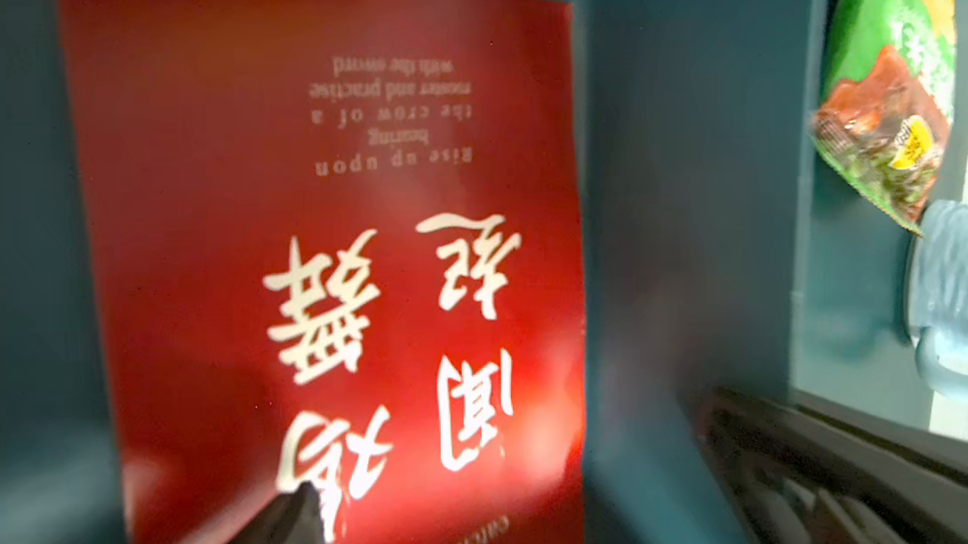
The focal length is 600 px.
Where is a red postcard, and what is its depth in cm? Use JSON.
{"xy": [324, 128], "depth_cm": 9.8}
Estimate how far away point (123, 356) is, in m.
0.08
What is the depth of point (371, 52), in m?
0.10
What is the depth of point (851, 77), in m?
0.25
